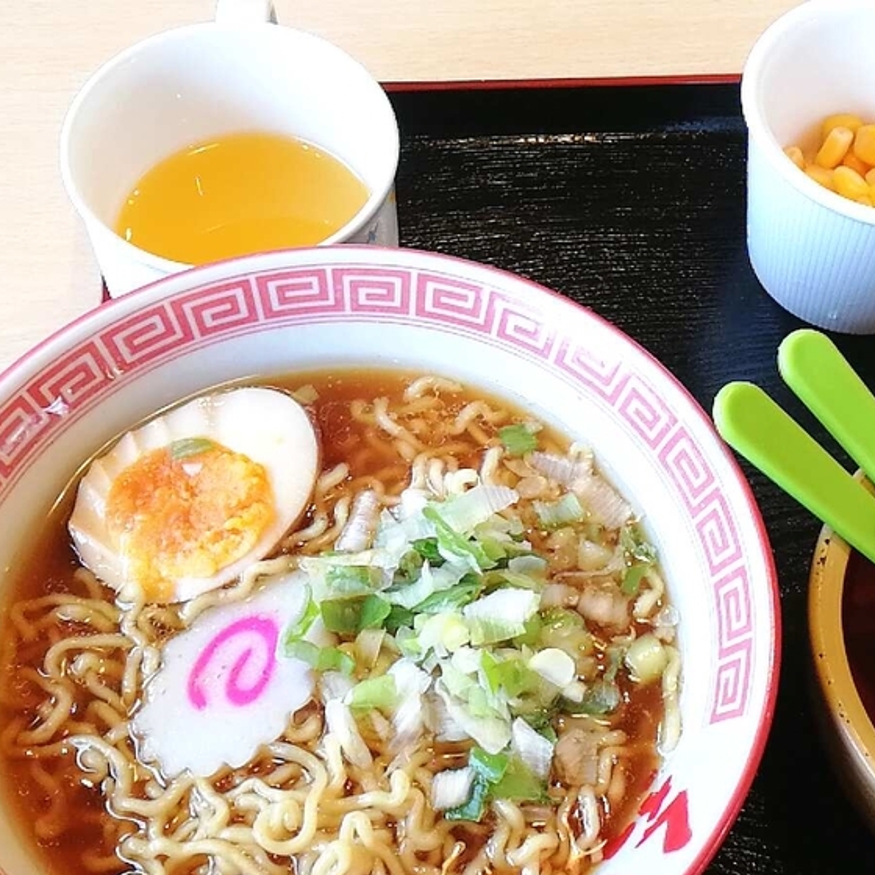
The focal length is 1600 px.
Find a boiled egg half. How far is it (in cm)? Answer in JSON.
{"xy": [197, 494], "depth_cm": 35.6}
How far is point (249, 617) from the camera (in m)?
0.347
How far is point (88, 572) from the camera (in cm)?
35.0
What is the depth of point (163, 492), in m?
0.353
